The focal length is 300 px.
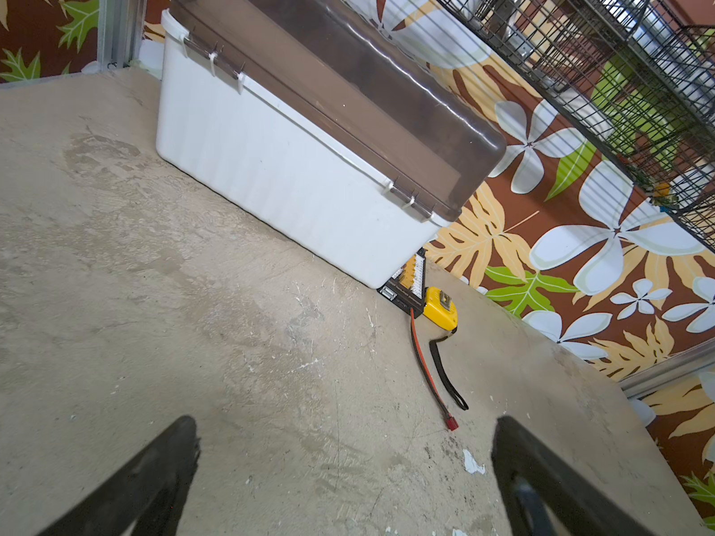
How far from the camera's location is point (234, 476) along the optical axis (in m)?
0.196

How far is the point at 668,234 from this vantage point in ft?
1.785

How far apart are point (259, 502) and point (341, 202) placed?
25.0 centimetres

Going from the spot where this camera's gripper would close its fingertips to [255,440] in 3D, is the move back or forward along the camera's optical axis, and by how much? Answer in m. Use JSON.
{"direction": "forward", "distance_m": 0.121}

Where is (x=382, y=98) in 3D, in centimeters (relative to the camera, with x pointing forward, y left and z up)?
(27.0, -2.2, 14.2)

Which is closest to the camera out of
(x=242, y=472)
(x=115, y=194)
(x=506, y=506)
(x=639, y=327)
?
(x=506, y=506)

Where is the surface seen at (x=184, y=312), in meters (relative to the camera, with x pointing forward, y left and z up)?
(0.242, 0.143, -0.034)

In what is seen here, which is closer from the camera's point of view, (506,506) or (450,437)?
(506,506)

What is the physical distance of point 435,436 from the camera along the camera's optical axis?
31.4cm

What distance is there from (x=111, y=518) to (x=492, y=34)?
404mm

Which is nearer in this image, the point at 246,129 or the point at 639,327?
the point at 246,129

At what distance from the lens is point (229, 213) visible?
1.124ft

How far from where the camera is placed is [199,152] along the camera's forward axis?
1.033 feet

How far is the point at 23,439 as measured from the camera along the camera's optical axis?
15.2cm

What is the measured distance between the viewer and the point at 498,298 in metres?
0.659

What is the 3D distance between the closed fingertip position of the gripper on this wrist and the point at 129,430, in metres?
0.165

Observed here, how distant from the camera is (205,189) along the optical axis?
13.50 inches

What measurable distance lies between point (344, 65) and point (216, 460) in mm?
301

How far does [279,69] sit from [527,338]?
592 mm

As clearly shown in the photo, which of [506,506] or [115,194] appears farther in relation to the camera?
[115,194]

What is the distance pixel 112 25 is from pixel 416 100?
45.6 cm

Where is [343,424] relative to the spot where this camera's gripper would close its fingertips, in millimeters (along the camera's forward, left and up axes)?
(168, 8, -77)

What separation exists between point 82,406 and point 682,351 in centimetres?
101.9

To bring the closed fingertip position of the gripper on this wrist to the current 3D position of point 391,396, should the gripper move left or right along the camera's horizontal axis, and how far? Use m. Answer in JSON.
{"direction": "right", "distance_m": 0.039}

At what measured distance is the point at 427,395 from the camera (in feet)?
1.130

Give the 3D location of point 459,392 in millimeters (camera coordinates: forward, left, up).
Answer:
(378, -124, -143)

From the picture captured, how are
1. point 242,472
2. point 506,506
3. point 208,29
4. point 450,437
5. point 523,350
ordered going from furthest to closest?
1. point 523,350
2. point 450,437
3. point 208,29
4. point 242,472
5. point 506,506
